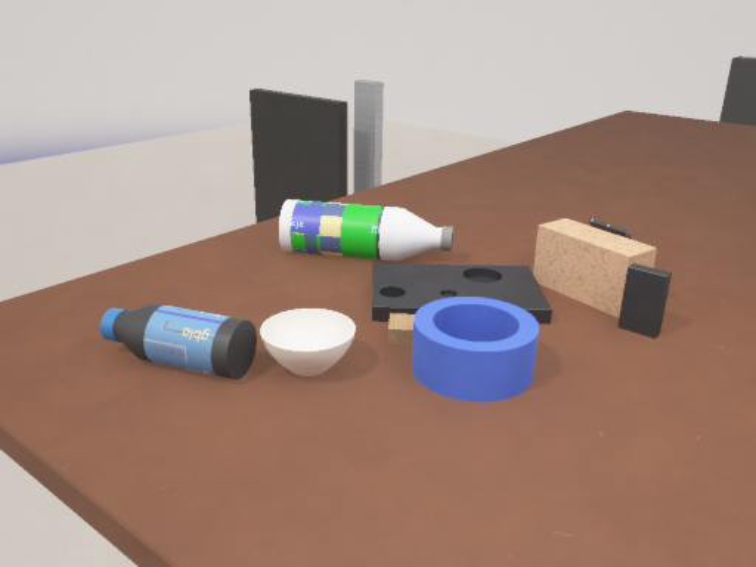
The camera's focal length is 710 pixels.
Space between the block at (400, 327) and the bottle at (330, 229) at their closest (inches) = 6.3 inches
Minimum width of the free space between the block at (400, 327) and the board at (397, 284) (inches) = 0.5 inches
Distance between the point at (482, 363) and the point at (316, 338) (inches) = 6.5 inches
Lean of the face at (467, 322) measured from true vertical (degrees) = 0°
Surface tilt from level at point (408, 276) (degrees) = 0°
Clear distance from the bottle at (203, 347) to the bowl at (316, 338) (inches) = 0.3 inches
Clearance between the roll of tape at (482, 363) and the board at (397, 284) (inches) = 1.6 inches
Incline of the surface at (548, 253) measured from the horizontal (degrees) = 90°
